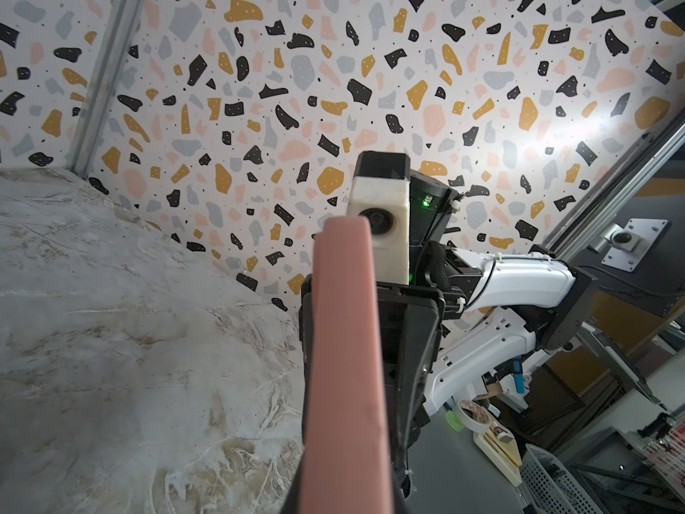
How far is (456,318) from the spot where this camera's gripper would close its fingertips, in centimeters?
24.4

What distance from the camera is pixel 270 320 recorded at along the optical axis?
24.73 inches

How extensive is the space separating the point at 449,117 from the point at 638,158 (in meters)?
0.411

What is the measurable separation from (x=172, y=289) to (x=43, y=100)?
0.403 meters

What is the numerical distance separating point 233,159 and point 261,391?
48.3cm

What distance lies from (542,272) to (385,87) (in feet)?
1.608

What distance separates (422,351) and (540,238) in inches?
28.27

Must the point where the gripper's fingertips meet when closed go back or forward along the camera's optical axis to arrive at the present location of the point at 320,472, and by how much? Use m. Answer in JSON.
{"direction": "back", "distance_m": 0.042}

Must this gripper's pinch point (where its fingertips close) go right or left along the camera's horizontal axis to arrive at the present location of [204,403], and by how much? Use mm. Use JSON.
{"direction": "left", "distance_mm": 188}

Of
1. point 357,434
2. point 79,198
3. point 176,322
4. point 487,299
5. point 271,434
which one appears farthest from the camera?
point 79,198

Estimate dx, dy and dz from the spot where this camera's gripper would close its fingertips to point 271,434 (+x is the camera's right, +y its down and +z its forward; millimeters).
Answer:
(-102, 186, 315)

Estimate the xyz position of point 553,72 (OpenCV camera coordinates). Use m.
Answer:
(0.457, -0.372, 0.648)

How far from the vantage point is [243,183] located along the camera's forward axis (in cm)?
69.0

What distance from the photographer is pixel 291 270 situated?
2.436 ft

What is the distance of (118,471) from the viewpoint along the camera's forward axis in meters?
0.274

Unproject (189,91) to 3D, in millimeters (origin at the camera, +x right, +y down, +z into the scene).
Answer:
(-332, -334, 638)

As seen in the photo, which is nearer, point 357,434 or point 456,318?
point 357,434

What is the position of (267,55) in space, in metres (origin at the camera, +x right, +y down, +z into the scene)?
(-0.160, -0.396, 0.628)

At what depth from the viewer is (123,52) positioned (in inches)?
23.96

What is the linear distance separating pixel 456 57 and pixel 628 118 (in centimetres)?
40.2

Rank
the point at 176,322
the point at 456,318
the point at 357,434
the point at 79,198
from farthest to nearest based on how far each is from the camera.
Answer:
the point at 79,198
the point at 176,322
the point at 456,318
the point at 357,434

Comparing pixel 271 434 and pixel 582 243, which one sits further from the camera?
pixel 582 243

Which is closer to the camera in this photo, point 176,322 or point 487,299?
point 487,299

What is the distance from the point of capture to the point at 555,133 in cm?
67.1

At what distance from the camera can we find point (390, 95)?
65.5 centimetres

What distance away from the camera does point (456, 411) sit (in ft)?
2.518

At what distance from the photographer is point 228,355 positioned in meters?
0.475
